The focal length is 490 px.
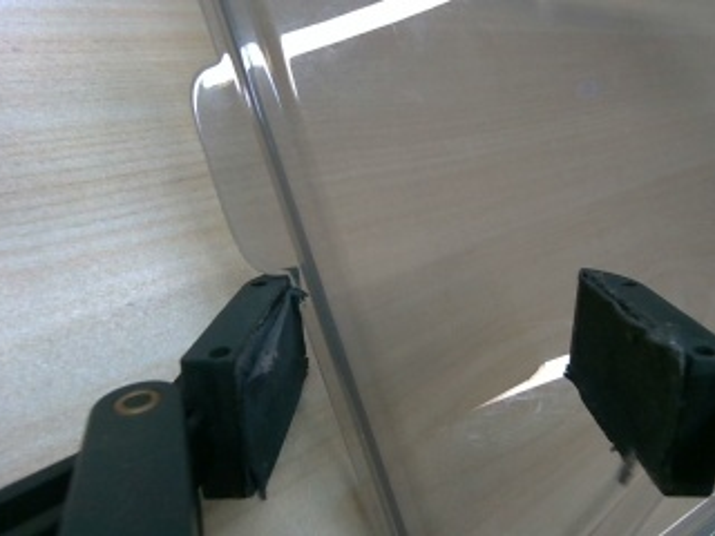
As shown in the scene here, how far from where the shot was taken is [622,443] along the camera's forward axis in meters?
0.077

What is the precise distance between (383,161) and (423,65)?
0.161 feet

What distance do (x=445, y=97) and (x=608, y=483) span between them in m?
0.133

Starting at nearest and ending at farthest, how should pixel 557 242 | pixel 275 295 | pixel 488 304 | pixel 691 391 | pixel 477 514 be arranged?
pixel 691 391 → pixel 275 295 → pixel 477 514 → pixel 488 304 → pixel 557 242

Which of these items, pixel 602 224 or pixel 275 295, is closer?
pixel 275 295

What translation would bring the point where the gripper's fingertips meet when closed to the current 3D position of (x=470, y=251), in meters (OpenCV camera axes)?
(0.014, -0.013, 0.032)

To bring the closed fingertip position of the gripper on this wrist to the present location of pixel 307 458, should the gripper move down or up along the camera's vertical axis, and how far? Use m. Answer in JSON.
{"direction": "down", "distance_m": 0.033}

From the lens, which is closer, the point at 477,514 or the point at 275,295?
the point at 275,295

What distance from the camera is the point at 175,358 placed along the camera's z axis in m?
0.102

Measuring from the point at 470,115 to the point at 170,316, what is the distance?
4.73 inches

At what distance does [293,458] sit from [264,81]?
99mm

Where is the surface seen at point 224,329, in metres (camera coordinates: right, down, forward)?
(-0.020, 0.009, 0.075)

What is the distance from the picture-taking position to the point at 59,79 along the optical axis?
0.376ft

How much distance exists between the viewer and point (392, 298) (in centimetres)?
12.7

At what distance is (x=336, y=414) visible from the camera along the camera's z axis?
4.30 inches

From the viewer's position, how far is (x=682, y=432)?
6.3 centimetres

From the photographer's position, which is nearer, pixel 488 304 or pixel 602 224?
pixel 488 304

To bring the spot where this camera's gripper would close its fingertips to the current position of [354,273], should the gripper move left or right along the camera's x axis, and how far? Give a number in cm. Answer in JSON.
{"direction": "left", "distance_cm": 2.1}

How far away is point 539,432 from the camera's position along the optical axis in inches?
5.09

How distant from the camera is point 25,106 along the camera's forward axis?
0.110m

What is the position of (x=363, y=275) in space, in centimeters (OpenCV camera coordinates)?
(0.2, 0.2, 12.6)

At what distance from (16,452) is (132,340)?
2.5 cm

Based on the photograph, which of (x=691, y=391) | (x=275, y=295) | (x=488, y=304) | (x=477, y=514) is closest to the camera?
(x=691, y=391)

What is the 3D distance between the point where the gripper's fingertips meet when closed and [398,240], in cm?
2.9

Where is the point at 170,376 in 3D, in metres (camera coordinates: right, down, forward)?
(-0.037, 0.022, 0.100)

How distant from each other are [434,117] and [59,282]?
11.7 centimetres

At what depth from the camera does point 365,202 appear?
0.445ft
